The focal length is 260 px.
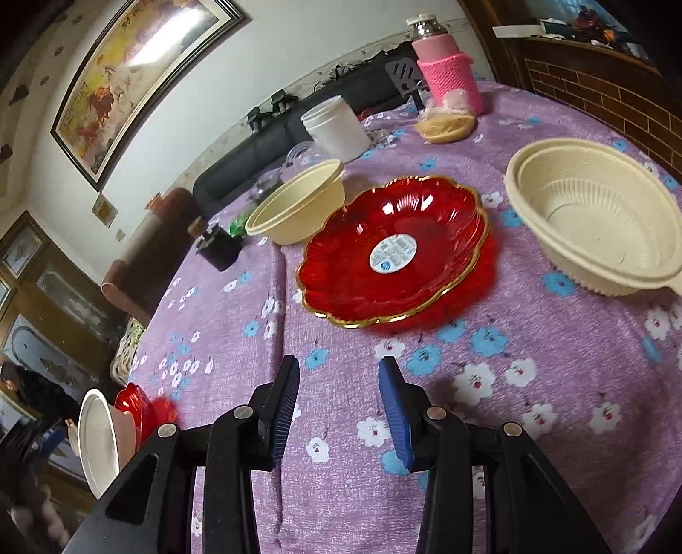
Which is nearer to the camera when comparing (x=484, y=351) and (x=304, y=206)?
(x=484, y=351)

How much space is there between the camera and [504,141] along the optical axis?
218 millimetres

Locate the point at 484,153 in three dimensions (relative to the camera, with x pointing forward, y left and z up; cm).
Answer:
(22.8, -16.5, 15.8)

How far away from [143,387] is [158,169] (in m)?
1.880

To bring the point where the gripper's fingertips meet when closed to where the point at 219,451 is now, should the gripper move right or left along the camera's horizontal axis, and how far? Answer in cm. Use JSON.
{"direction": "left", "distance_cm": 3.4}

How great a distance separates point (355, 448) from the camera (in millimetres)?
137

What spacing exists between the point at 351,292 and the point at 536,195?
0.559ft

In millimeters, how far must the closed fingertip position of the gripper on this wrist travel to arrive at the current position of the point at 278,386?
41

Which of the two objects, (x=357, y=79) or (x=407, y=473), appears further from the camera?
(x=357, y=79)

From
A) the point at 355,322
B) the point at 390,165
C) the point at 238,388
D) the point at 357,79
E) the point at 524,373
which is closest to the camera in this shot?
the point at 524,373

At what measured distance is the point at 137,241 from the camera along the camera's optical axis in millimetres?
1170

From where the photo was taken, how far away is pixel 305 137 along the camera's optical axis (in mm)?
1193

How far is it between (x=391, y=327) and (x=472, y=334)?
0.183 feet

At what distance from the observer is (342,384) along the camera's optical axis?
170mm

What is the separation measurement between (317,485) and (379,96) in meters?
1.456

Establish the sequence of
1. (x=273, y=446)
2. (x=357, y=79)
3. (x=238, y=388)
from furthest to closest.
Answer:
(x=357, y=79) > (x=238, y=388) > (x=273, y=446)

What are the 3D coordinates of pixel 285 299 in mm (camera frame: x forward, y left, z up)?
(259, 51, -5)

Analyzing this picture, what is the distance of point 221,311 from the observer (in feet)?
1.052

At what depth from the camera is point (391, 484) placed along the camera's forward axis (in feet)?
0.369

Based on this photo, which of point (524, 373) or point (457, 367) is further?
point (457, 367)

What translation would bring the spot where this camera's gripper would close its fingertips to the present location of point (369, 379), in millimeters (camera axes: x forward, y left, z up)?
(32, -20, -18)

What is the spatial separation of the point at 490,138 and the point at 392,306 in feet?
0.836

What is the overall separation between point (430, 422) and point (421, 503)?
7.2 cm

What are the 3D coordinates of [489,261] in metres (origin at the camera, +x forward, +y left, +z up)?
(0.162, -0.109, 0.024)

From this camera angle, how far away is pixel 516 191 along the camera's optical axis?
11.9cm

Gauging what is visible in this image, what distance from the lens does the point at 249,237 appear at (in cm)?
41.9

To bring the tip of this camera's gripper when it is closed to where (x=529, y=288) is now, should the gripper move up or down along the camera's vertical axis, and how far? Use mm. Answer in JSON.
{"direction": "up", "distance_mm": 41}
